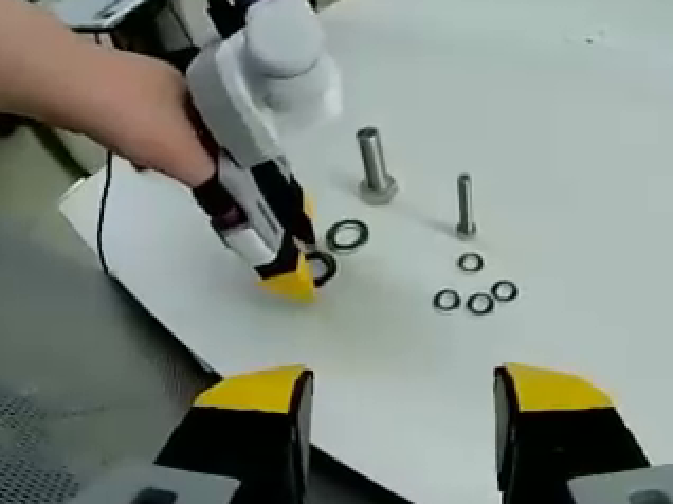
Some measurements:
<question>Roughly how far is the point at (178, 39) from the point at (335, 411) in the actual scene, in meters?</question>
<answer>Looks like 2.490 m.</answer>
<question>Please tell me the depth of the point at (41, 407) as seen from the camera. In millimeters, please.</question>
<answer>Close to 326 mm.</answer>
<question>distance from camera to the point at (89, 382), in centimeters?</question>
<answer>It's 33.8 cm away.</answer>
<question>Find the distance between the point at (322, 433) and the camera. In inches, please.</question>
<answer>That's 10.6 in.</answer>
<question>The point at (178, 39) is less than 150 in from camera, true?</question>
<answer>Yes</answer>
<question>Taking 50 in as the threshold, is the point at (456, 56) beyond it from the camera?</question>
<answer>No</answer>
